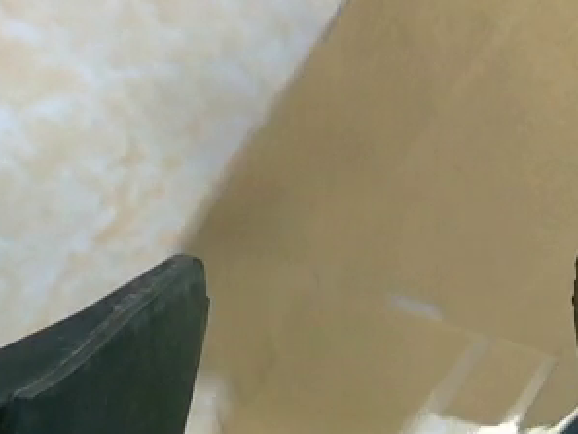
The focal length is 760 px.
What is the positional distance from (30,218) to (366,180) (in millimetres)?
321

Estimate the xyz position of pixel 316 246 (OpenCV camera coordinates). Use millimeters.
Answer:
(8, 7, 202)

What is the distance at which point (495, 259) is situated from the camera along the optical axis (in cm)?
24.4

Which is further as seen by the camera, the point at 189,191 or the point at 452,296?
the point at 189,191

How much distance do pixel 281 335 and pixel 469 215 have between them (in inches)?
2.59

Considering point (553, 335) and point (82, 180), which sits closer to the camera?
point (553, 335)

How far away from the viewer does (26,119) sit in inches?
19.11

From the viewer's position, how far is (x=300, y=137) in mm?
176

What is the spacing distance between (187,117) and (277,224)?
0.33m

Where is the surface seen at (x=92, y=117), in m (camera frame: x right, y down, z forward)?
(-0.122, -0.063, 0.493)

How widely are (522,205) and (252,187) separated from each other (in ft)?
0.32

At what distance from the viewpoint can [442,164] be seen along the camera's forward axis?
206 mm

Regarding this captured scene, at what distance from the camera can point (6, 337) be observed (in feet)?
1.46

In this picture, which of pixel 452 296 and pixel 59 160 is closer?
pixel 452 296

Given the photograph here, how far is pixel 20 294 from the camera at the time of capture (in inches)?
17.84

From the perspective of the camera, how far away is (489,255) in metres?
0.24

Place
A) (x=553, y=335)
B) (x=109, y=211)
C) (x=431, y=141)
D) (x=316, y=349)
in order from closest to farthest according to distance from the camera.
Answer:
(x=431, y=141)
(x=316, y=349)
(x=553, y=335)
(x=109, y=211)

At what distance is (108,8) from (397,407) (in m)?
0.36

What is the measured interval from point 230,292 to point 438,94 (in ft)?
0.24

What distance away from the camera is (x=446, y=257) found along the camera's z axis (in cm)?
23.2

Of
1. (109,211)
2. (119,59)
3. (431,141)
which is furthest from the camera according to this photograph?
(119,59)

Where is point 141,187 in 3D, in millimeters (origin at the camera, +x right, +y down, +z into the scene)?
(-90, -19, 483)

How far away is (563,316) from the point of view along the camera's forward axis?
0.28 metres
